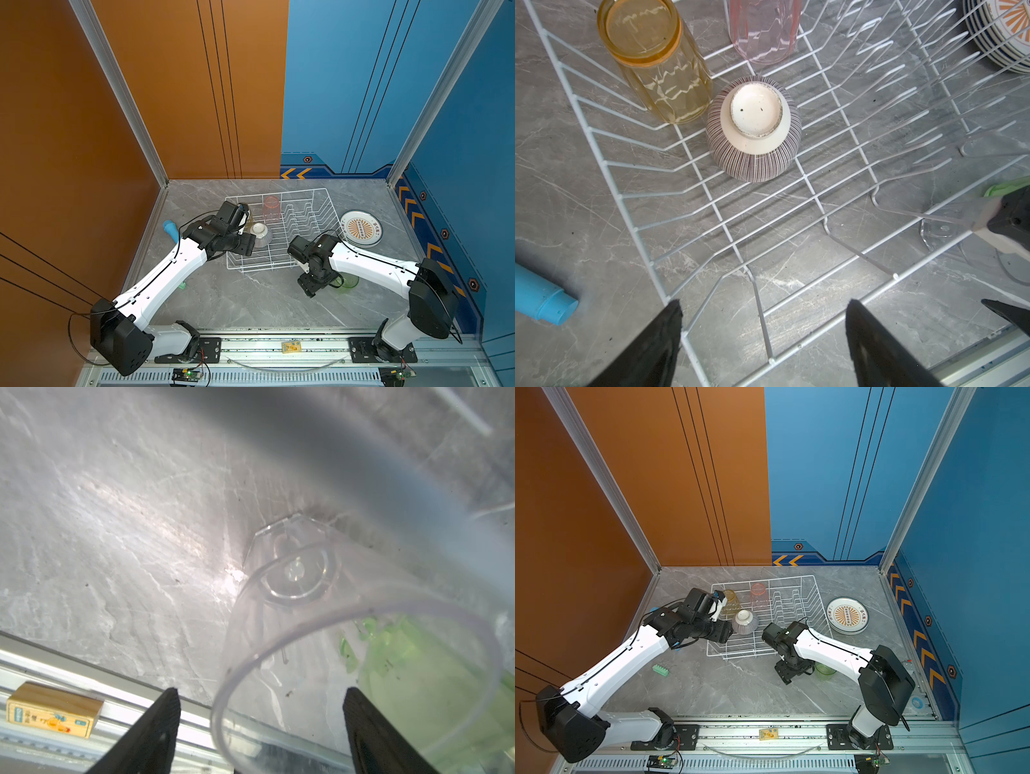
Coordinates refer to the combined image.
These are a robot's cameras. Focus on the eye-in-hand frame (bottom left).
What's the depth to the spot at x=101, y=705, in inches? 8 inches
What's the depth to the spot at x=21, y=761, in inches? 9 inches
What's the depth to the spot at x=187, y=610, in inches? 6 inches
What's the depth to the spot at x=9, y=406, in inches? 4 inches
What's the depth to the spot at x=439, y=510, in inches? 5 inches
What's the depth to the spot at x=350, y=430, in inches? 4 inches
